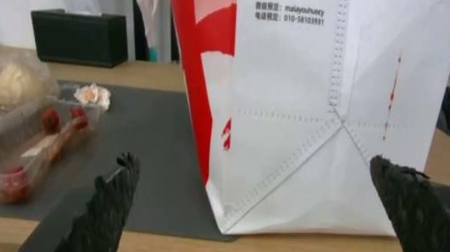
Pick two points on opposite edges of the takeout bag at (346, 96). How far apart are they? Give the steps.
Real size ≈ 23.9 cm
Endpoints: (188, 96), (442, 96)
Size in pixels = 442 - 188 = 254 px
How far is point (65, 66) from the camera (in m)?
0.743
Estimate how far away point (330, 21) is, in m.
0.230
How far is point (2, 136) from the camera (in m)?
0.375
